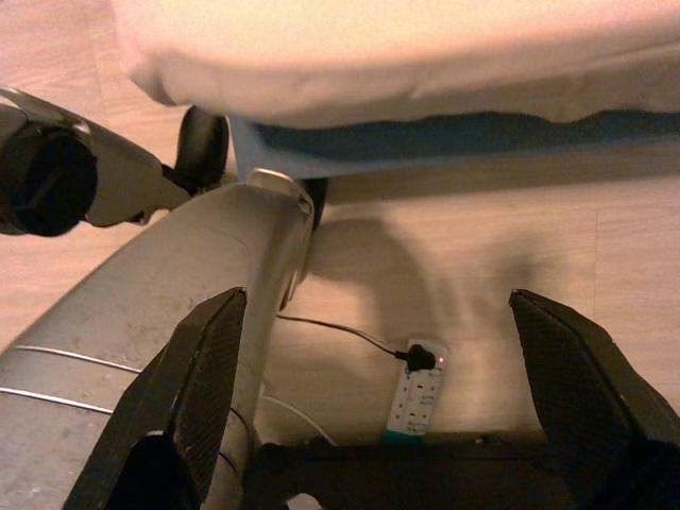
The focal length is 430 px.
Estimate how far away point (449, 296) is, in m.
0.657
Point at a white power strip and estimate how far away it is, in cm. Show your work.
Position in the image: (419, 387)
Edges: (398, 383), (436, 393)
Apparent size = sqrt((436 - 398)^2 + (393 - 383)^2) = 39 px
Real size ≈ 6.3 cm
Distance = focal length * real size / apparent size = 430 * 6.3 / 39 = 69.5 cm
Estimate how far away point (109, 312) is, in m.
0.134
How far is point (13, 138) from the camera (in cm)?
27.8
